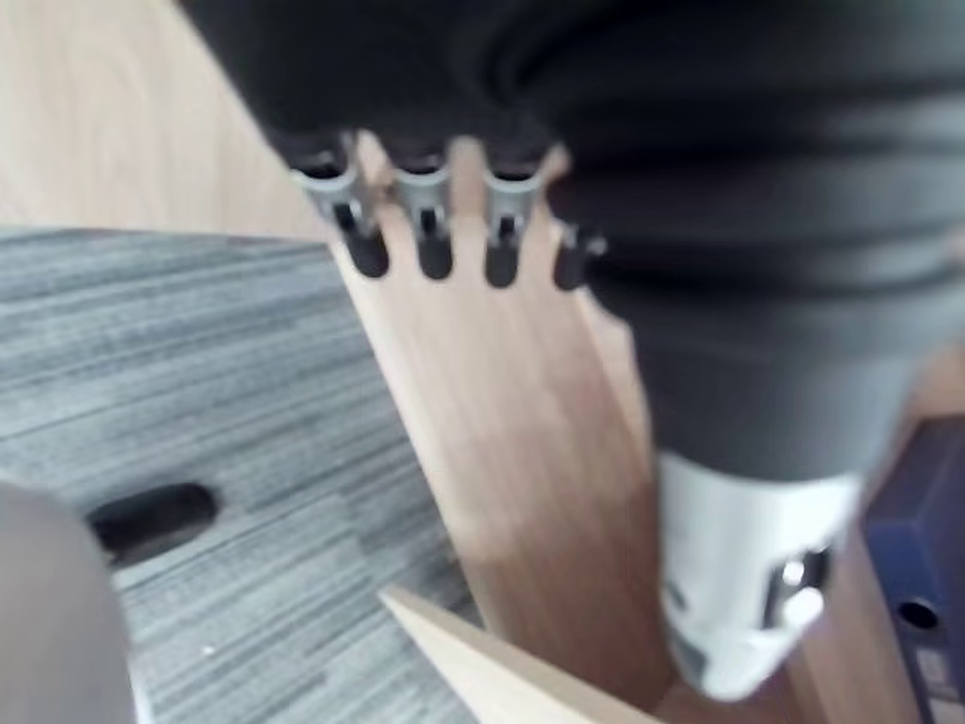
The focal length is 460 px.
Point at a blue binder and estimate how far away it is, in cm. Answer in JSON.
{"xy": [915, 516], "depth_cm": 35.3}
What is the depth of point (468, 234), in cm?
68.9
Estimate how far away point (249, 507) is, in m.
0.537
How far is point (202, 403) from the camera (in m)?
0.530
